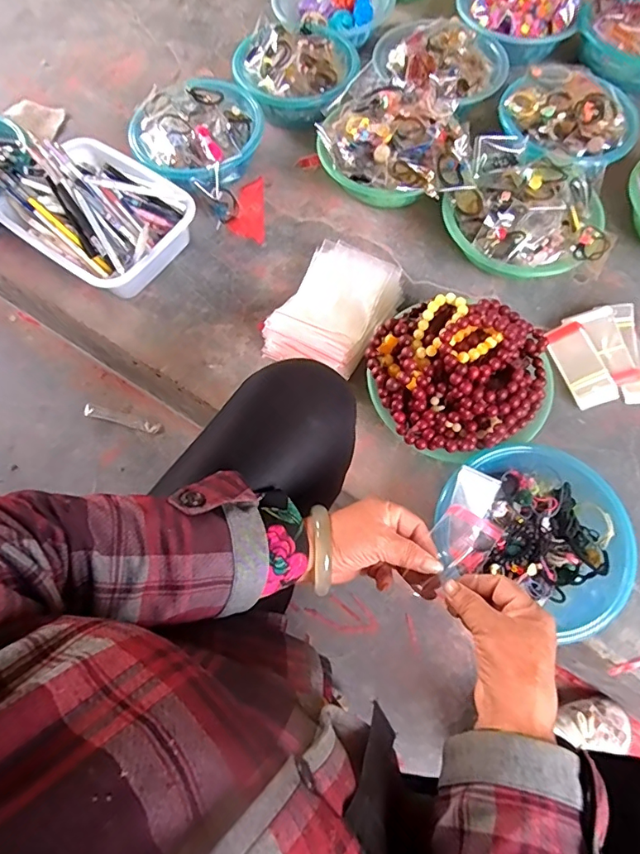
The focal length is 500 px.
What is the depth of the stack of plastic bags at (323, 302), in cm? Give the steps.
Opposite edges: (351, 246), (272, 360)
Real size ≈ 20.7 cm
Apparent size = √((351 - 272)² + (360 - 246)²) = 139 px
Depth = focal length × real size / apparent size = 500 × 20.7 / 139 = 74.5 cm
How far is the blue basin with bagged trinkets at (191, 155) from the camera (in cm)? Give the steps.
Opposite edges: (148, 94), (248, 167)
Real size ≈ 21.3 cm
Apparent size = √((248 - 148)² + (167 - 94)²) = 124 px
Depth = focal length × real size / apparent size = 500 × 21.3 / 124 = 85.9 cm
